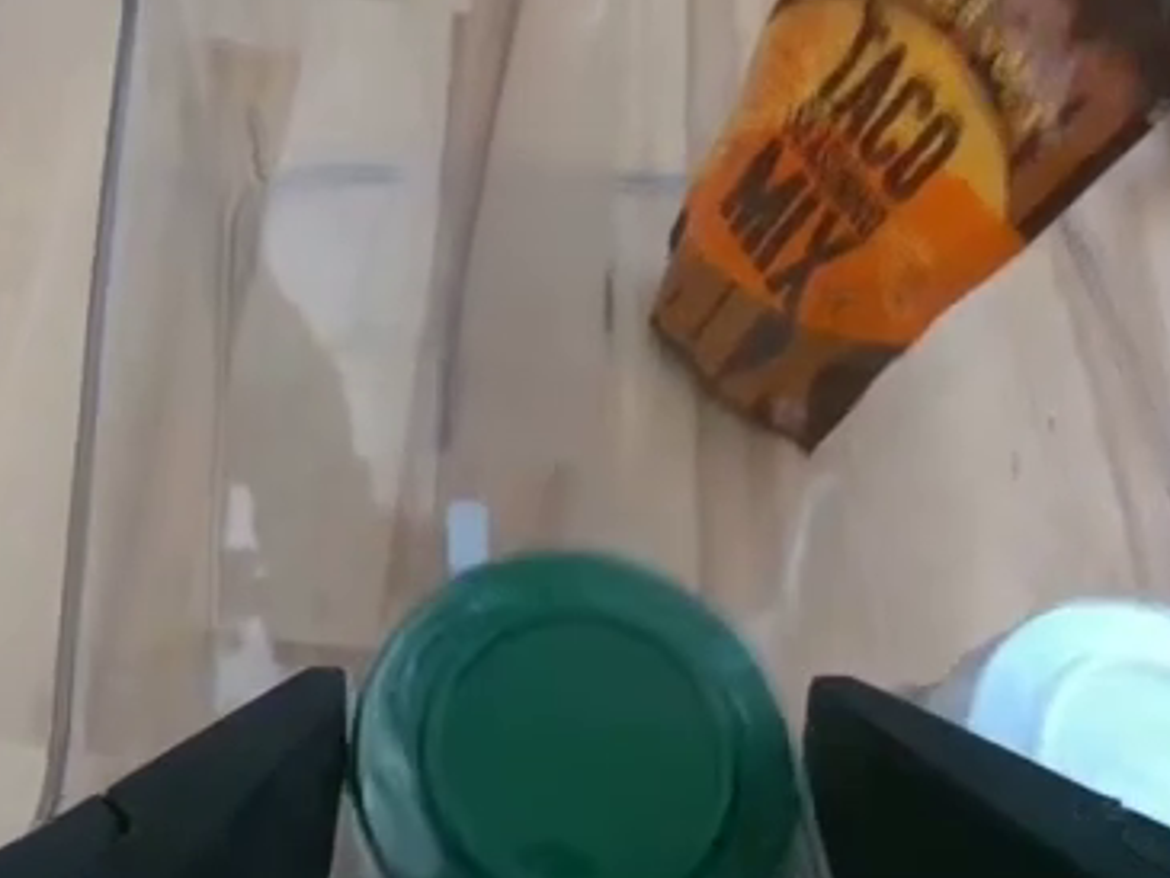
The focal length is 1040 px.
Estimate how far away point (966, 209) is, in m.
0.189
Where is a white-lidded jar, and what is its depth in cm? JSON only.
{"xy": [1165, 748], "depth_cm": 11.3}
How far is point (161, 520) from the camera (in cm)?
22.6
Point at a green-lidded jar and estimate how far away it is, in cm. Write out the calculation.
Position in the image: (572, 764)
Edge pixels: (360, 829), (781, 717)
Size in the image = √((781 - 360)² + (829 - 717)²) = 436 px
Physical size ≈ 4.3 cm
Depth = focal length × physical size / size in the image = 1040 × 4.3 / 436 = 10.3 cm
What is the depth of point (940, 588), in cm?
24.6
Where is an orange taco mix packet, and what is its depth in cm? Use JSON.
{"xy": [940, 142], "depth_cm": 18.7}
